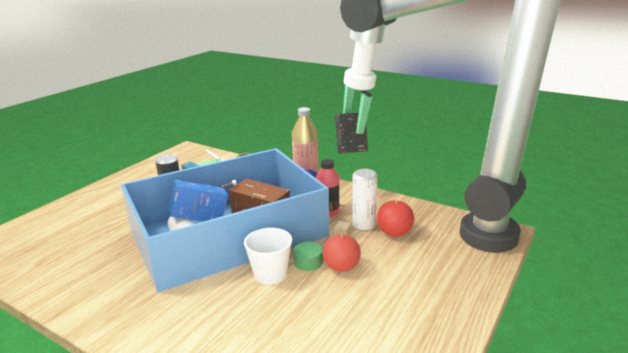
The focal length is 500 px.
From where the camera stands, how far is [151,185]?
1126 millimetres

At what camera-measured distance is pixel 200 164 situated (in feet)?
4.626

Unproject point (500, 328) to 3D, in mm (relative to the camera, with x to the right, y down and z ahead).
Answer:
(765, 624, 2044)

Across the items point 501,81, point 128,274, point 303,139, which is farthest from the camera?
point 303,139

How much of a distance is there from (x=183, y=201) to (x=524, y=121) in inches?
27.38

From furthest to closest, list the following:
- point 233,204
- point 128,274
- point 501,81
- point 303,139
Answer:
point 303,139 > point 233,204 > point 128,274 > point 501,81

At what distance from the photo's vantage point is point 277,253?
918 millimetres

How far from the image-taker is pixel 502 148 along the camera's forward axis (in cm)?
95.7

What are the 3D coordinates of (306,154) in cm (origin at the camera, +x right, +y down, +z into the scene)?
(-1.9, -5.7, 129.3)

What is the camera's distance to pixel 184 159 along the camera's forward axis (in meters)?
1.511

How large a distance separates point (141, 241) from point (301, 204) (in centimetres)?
32.5

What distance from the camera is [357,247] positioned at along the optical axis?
969mm

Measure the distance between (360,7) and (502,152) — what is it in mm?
408

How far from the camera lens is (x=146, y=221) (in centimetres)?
115.5

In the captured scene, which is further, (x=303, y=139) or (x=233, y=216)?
(x=303, y=139)

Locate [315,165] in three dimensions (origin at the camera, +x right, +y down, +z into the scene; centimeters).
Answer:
(0.3, -2.9, 131.9)

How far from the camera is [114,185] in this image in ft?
4.473

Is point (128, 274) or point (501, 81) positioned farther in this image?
point (128, 274)

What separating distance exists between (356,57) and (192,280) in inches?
23.23

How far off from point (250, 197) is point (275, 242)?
0.170 m

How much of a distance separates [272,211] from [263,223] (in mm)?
30

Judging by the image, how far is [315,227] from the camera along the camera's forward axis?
1.078 metres
